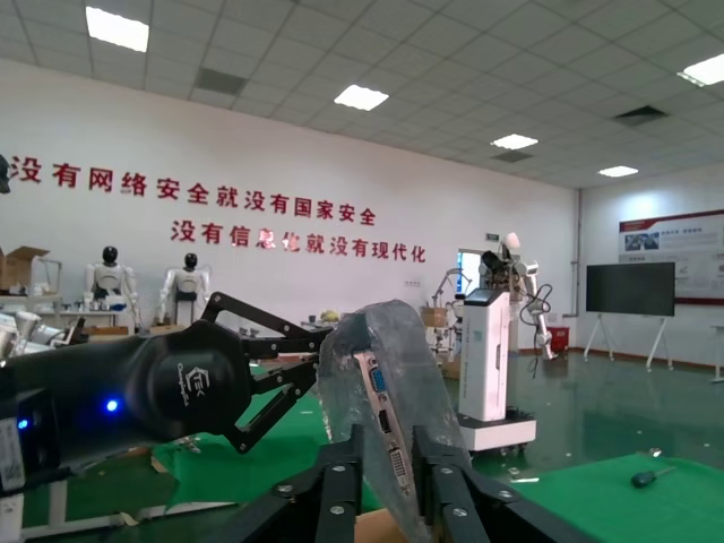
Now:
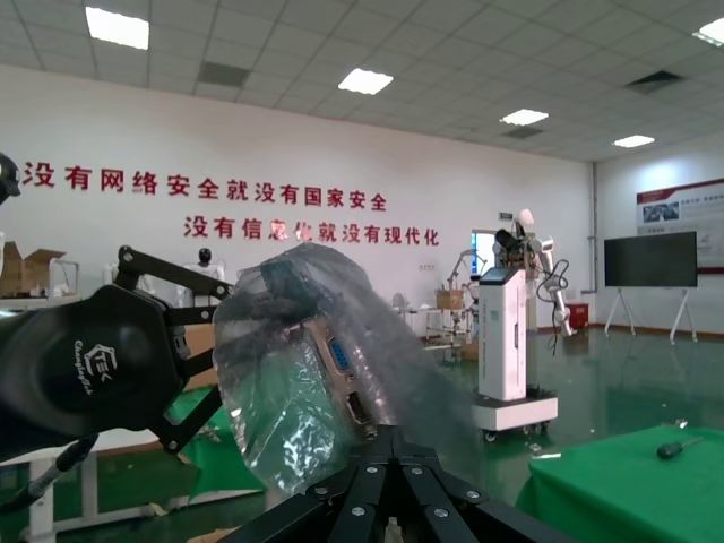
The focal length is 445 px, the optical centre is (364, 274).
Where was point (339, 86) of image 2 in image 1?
[335, 100]
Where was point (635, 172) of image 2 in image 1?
[618, 201]
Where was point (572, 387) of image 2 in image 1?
[551, 410]
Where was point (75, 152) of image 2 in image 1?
[65, 149]
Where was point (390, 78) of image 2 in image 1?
[386, 96]
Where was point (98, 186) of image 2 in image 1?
[86, 184]
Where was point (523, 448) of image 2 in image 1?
[501, 470]
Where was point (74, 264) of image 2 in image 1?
[57, 262]
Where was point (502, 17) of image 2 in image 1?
[498, 45]
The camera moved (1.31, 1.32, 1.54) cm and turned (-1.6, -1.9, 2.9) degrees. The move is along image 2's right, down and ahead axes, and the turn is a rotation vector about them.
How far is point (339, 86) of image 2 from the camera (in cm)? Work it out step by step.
In image 1: (335, 100)
Lens distortion: small
Corrected for the turn = (335, 100) rotated by (1.6, 1.9, -2.9) degrees = (340, 87)
Parallax in x = 340 - 339 = 1 px, too small to triangulate
Depth ~ 543.7 cm
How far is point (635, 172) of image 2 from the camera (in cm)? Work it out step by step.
In image 1: (618, 201)
Lens distortion: small
Corrected for the turn = (618, 201) rotated by (1.6, 1.9, -2.9) degrees = (635, 173)
Parallax in y = 173 - 172 = 1 px, too small to triangulate
Depth ~ 760.9 cm
